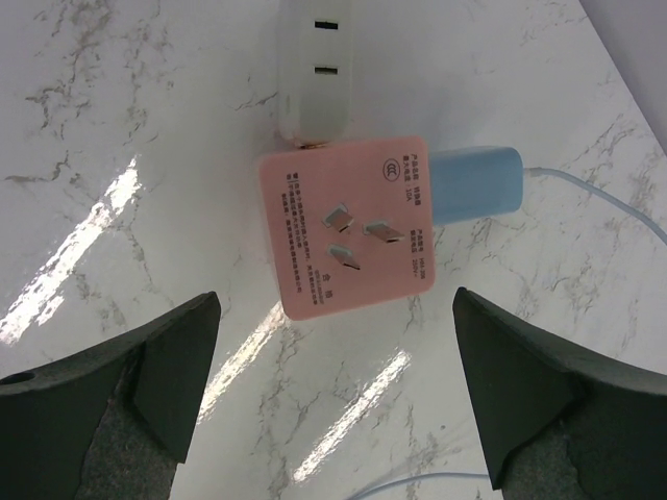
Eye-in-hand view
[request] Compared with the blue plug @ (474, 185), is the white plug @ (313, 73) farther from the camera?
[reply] no
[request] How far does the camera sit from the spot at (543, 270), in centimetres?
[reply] around 25.5cm
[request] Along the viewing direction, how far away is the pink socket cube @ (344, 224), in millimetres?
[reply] around 138mm
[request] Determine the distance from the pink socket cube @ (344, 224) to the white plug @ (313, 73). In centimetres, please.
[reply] around 4.8cm
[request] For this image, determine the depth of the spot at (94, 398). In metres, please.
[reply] around 0.074m
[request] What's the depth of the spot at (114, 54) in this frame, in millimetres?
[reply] around 161mm
